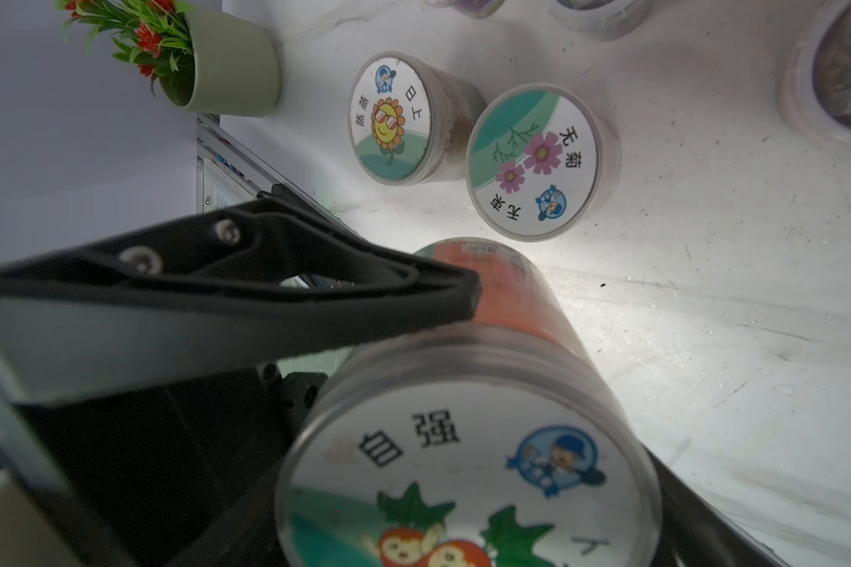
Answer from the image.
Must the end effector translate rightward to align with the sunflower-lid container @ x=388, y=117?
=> no
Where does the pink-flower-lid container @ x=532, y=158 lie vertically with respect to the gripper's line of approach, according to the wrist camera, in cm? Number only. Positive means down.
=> -5.6
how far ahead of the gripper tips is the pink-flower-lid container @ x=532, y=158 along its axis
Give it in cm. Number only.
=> 13.2
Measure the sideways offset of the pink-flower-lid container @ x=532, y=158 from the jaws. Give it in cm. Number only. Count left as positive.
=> -3.8
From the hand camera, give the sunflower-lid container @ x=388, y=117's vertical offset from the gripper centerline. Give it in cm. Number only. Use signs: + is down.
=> -7.3
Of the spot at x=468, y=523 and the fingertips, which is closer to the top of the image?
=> the fingertips
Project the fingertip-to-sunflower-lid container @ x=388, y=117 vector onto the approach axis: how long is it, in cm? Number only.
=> 19.0
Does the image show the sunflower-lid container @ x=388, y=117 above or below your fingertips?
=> above
